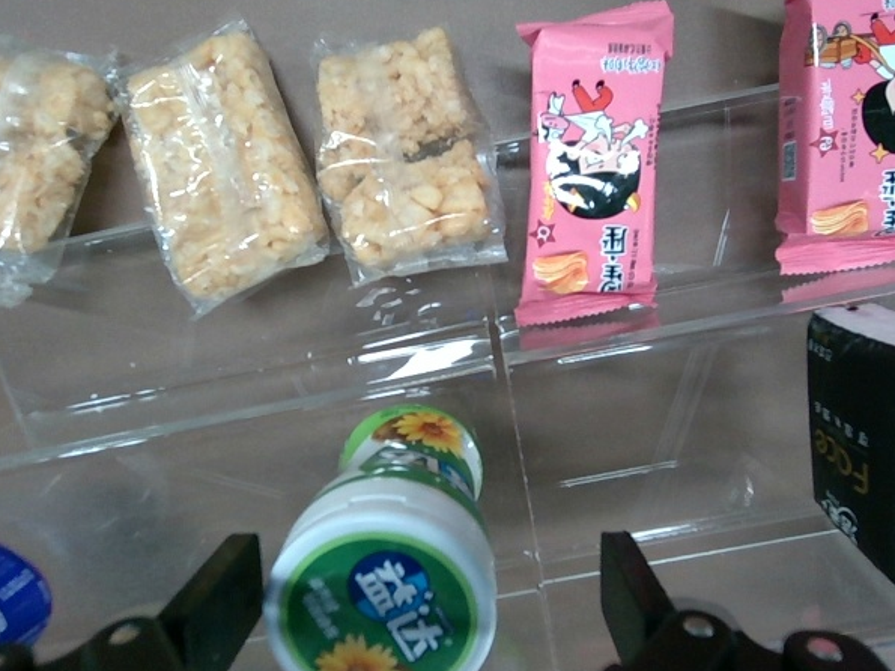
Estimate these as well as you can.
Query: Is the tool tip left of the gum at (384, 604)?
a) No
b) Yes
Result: a
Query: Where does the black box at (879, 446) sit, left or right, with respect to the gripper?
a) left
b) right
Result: b
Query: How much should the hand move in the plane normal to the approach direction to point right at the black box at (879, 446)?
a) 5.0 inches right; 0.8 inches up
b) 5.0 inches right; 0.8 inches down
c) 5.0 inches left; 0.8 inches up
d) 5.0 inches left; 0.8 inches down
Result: a
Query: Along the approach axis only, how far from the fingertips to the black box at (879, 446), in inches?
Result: 0.5 inches
